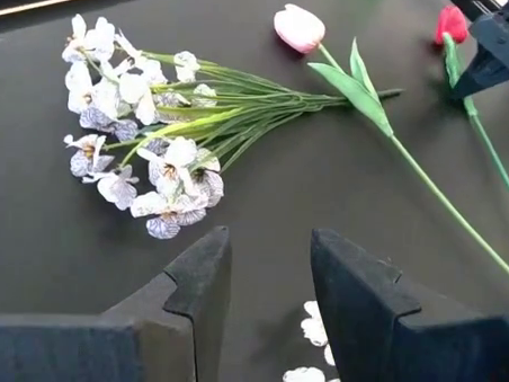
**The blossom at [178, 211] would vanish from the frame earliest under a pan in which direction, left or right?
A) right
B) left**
A) right

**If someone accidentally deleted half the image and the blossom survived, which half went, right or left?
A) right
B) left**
A) right

